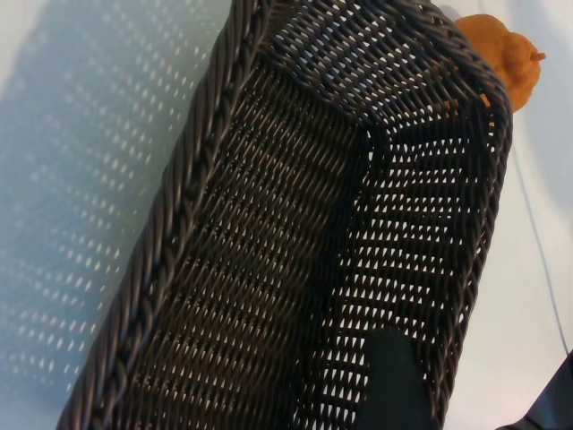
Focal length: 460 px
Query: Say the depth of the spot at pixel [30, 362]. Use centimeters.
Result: approximately 24.6 centimeters
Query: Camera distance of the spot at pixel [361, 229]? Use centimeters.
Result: approximately 33.6 centimeters
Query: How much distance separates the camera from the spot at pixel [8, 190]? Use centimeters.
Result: approximately 23.9 centimeters
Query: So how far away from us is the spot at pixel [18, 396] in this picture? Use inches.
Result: approximately 9.5 inches
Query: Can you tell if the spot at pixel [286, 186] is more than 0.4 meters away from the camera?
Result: no
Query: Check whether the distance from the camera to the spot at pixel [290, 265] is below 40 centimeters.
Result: yes
